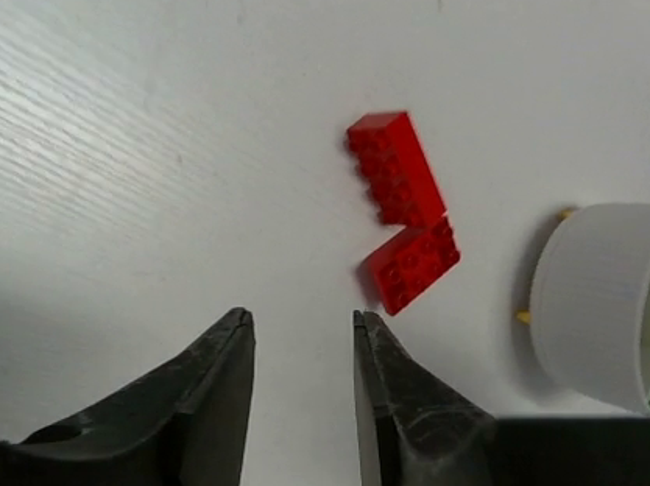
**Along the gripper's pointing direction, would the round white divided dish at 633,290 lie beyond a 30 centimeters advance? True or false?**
false

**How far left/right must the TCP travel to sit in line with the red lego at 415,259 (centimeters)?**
right 5.6 centimeters

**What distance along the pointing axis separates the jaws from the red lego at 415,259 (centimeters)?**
13.9 centimeters

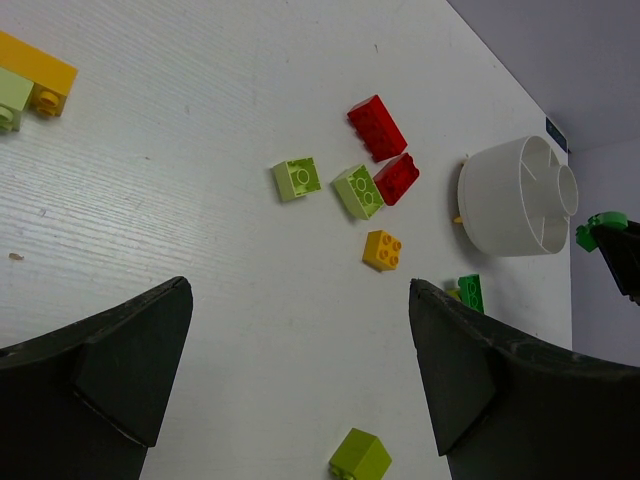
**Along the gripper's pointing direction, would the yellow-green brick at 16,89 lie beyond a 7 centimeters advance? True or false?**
true

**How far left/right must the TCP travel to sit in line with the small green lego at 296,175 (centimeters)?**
left 0.9 centimeters

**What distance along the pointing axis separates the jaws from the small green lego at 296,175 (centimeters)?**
17.3 centimeters

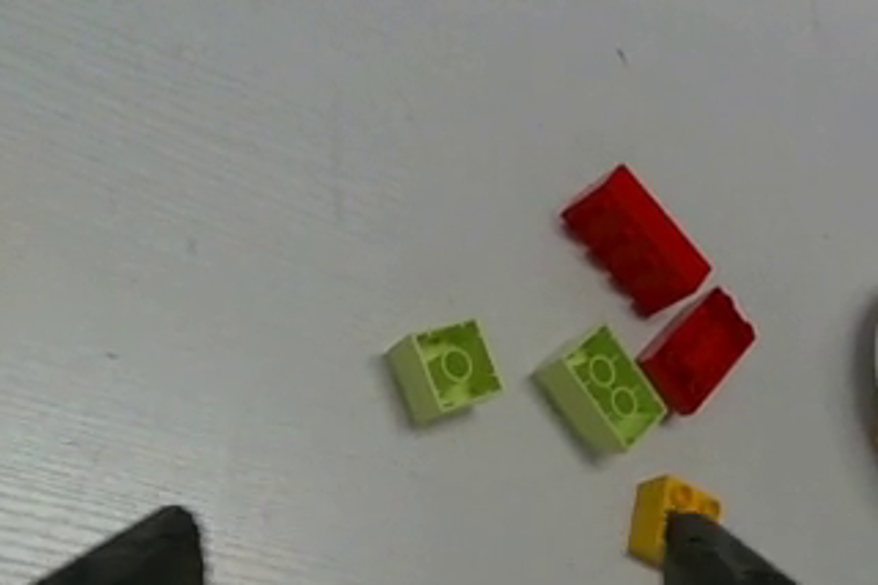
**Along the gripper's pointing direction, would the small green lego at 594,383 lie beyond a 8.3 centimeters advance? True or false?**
true

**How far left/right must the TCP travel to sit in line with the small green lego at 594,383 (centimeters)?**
right 5.5 centimeters

